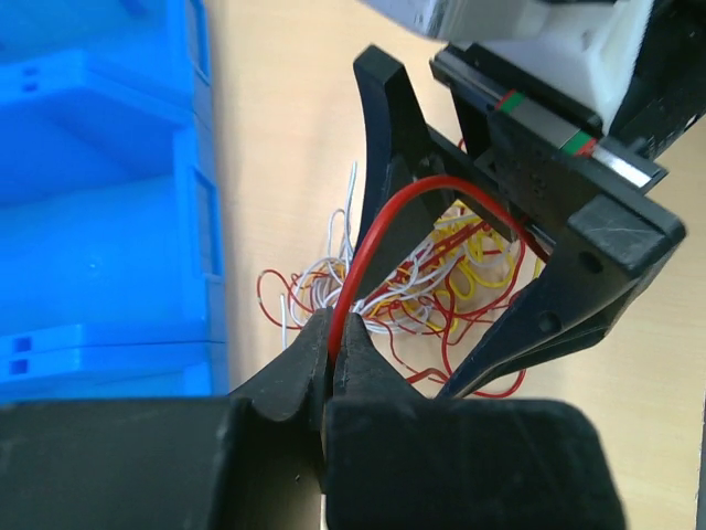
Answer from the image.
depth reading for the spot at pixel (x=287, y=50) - 34.9 centimeters
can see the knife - false
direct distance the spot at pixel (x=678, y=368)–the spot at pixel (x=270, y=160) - 31.0 centimeters
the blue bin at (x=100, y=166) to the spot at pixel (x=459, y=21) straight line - 31.5 centimeters
